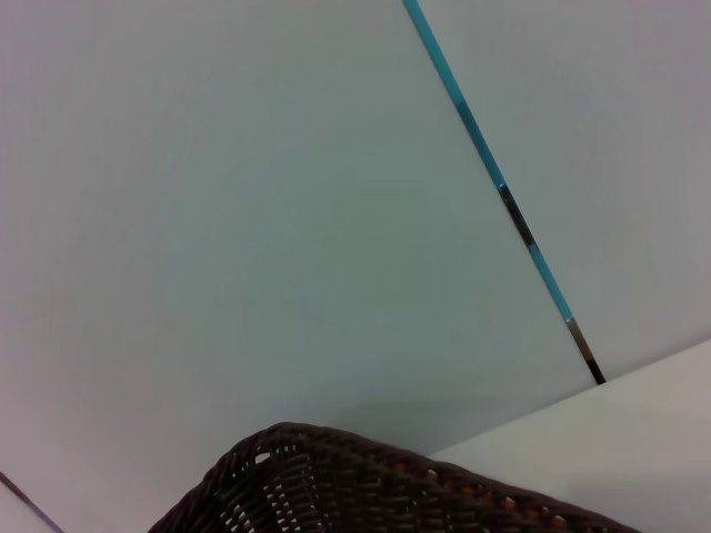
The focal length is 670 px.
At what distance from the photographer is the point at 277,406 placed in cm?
40.7

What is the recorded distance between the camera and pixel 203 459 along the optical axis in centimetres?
42.8

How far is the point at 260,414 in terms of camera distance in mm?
411
